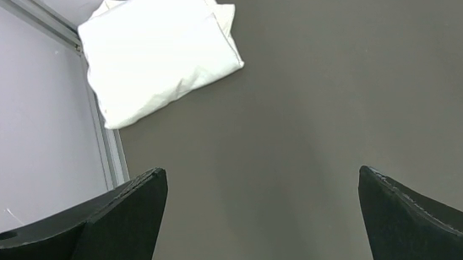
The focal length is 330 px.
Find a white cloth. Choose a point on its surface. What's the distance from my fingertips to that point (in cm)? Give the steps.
Where the fingertips would meet: pixel (260, 175), depth ≈ 14.9 cm
White cloth: pixel (159, 44), depth ≈ 49.5 cm
Ahead = object depth − fingertip depth = 49.5 − 14.9 = 34.6 cm
Right of the fingertips ≈ -15.0 cm
Down from the fingertips ≈ -15.3 cm
Straight-line distance = √(ahead² + right² + down²) = √(34.6² + (-15.0)² + (-15.3)²) = 40.7 cm
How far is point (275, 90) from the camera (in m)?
0.47
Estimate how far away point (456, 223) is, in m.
0.08
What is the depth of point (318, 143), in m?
0.44
